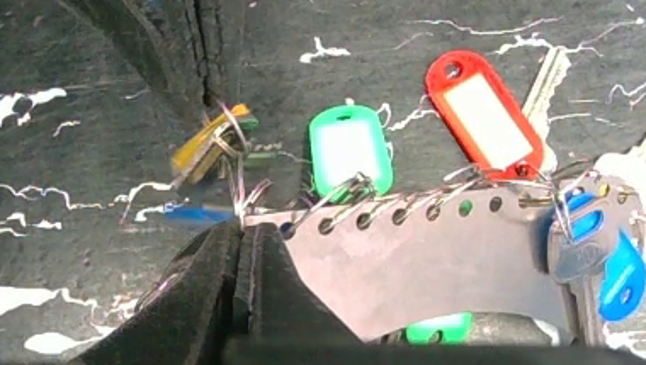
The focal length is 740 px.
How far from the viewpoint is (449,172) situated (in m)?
0.239

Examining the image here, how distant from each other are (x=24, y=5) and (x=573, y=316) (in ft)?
0.661

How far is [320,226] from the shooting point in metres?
0.165

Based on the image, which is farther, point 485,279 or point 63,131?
point 63,131

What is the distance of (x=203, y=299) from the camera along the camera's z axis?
0.099 metres

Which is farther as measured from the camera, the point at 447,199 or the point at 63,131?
the point at 63,131

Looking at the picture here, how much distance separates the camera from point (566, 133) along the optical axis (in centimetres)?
24.2

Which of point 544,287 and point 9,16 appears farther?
point 9,16

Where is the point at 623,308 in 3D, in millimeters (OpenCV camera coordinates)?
(87, 36, 220)

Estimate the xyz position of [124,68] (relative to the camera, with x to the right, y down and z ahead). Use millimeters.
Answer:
(-66, -38, 242)

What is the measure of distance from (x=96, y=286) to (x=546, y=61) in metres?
0.163

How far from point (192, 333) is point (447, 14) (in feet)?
0.612

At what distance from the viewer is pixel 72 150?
0.236 metres

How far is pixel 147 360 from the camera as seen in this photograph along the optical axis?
77 mm

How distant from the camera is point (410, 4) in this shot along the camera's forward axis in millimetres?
248

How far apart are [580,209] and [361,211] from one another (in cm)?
6.5

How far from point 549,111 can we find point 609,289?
6.1 cm

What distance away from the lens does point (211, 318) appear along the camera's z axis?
0.092 m

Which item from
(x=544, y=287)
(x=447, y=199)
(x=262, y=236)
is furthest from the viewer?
(x=544, y=287)

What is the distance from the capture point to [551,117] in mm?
243

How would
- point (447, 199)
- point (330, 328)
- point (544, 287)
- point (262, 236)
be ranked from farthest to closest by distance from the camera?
point (544, 287), point (447, 199), point (262, 236), point (330, 328)

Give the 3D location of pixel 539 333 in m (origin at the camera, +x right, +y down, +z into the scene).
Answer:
(0.065, 0.046, 0.229)

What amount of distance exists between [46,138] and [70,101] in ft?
0.048
